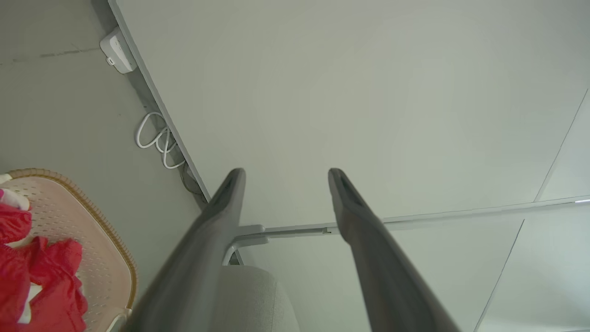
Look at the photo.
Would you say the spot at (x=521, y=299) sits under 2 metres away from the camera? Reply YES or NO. YES
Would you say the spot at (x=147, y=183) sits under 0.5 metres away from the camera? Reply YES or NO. NO
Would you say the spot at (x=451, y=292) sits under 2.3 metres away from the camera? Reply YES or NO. YES
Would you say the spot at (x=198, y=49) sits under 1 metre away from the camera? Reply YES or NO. YES
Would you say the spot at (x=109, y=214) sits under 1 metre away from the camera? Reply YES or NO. YES
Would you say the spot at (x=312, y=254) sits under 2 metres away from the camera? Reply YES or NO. YES
